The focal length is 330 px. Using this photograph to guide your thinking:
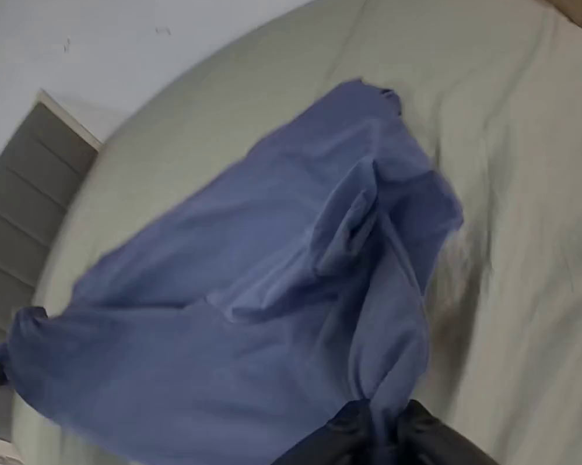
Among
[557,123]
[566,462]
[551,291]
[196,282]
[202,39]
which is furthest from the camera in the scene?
[202,39]

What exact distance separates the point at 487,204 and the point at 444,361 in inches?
4.96

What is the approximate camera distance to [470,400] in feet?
0.534

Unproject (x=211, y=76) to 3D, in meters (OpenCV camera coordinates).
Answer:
(-0.223, -0.401, 0.802)

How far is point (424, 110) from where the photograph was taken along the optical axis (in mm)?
314

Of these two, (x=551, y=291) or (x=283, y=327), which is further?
(x=283, y=327)

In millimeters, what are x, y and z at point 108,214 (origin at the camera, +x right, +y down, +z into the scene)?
(-416, -49, 691)

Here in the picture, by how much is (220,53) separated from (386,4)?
546 mm

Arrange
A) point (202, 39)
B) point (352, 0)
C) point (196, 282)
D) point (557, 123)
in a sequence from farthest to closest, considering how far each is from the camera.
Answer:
point (202, 39), point (352, 0), point (196, 282), point (557, 123)

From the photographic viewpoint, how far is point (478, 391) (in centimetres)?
16.2

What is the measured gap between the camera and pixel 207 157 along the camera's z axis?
1.691 feet

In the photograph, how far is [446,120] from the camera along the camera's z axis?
0.950 ft

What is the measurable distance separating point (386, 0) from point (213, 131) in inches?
16.84

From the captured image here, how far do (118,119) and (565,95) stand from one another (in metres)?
1.414

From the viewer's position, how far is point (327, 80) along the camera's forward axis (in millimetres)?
450

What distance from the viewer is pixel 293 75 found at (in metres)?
0.519

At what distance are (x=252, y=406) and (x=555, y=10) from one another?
636mm

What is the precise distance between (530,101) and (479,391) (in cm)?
27.6

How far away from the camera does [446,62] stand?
0.343 metres

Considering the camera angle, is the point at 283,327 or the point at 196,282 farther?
the point at 196,282

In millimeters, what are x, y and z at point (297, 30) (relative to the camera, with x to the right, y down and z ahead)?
(-12, -459, 676)

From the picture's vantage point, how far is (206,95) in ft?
2.343

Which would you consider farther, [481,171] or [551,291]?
[481,171]
